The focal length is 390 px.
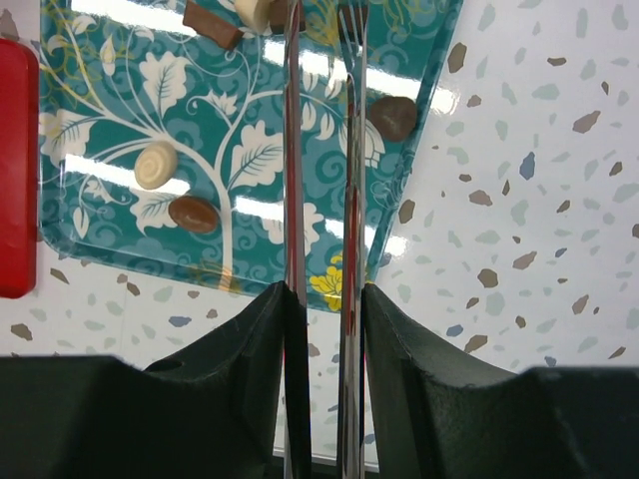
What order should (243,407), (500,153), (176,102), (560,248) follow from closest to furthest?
(243,407) → (176,102) → (500,153) → (560,248)

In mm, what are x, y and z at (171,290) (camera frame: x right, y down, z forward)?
(-135, 39, 339)

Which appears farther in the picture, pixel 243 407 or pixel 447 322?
pixel 447 322

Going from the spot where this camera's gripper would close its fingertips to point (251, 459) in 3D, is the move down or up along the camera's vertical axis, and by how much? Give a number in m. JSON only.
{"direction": "down", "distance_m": 0.026}

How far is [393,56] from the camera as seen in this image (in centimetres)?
28.0

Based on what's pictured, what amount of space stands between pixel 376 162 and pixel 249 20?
13.1 centimetres

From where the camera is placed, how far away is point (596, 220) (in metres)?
0.331

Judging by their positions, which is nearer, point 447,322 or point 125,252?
point 125,252

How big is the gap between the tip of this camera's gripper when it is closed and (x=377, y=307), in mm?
39

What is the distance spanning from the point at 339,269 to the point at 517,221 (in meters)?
0.155

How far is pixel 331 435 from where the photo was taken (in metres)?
0.398

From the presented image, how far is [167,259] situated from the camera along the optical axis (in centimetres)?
32.5

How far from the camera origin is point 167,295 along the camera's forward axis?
0.340m

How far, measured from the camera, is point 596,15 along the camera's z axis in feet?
0.916

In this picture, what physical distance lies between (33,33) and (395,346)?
33.2 centimetres

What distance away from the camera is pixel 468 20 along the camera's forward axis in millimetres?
278

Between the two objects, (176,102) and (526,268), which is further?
(526,268)

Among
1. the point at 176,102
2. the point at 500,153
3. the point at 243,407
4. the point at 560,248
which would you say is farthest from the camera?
the point at 560,248

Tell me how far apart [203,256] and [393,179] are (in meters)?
0.168

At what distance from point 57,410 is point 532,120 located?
34.4 centimetres

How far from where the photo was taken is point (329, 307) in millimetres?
333

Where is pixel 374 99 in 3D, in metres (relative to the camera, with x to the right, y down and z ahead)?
(0.035, -0.108, 0.289)

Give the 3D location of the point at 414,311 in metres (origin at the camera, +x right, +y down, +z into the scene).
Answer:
(0.079, 0.060, 0.355)

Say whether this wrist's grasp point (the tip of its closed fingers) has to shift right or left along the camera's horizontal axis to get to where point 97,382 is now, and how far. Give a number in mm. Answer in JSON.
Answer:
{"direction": "left", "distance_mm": 18}

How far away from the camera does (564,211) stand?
12.90 inches

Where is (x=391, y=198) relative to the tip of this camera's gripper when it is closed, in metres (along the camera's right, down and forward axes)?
(0.052, -0.055, 0.159)

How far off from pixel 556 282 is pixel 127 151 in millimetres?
376
